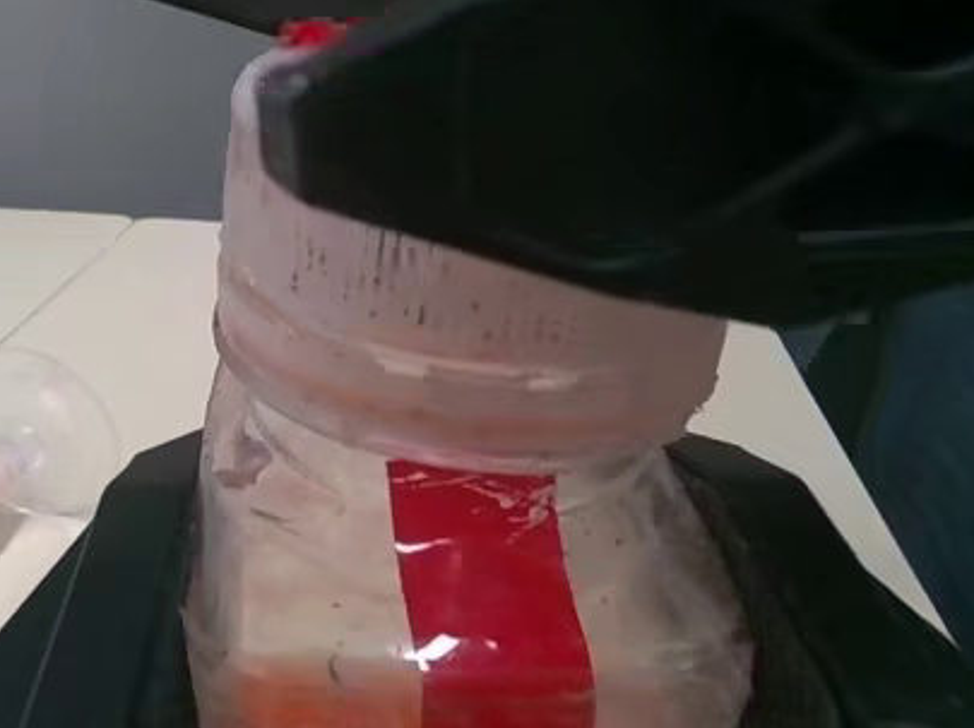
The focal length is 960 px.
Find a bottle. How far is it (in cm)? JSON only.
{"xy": [467, 637], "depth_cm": 6.0}
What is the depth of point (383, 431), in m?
0.06
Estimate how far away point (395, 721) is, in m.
0.06
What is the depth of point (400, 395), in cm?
6.0
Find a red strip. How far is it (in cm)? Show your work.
Pixel: (508, 697)
Edges: (423, 703), (591, 693)
Span in the image = sqrt((591 - 423)^2 + (703 - 693)^2) = 168 px
Actual span: about 1.1 cm
Distance = focal length * actual span / span in the image = 960 * 1.1 / 168 = 6.3 cm
